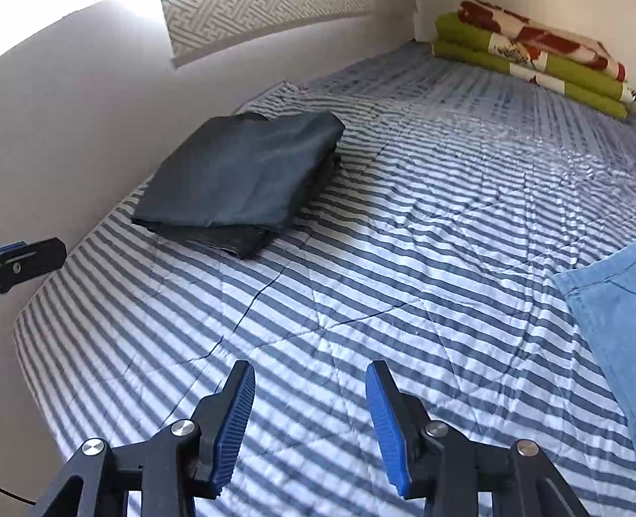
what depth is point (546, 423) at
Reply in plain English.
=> The depth is 19.4 cm.
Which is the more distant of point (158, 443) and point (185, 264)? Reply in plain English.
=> It's point (185, 264).
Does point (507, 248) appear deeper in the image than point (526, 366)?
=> yes
